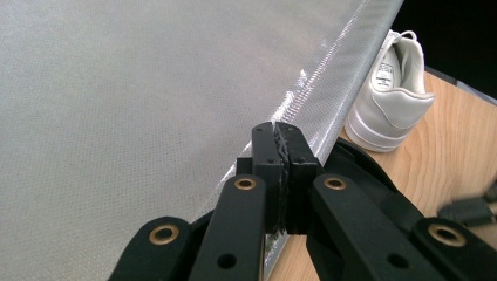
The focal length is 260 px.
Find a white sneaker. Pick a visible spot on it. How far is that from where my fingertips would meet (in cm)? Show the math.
Where the fingertips would meet: pixel (271, 145), depth ≈ 11.2 cm
White sneaker: pixel (392, 103), depth ≈ 29.3 cm
Ahead = object depth − fingertip depth = 29.3 − 11.2 = 18.1 cm
Right of the fingertips ≈ 15.6 cm
Down from the fingertips ≈ -4.5 cm
Total distance = √(ahead² + right² + down²) = √(18.1² + 15.6² + (-4.5)²) = 24.3 cm
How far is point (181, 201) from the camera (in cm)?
9.6
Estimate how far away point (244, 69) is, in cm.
14.5
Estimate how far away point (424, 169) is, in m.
0.358
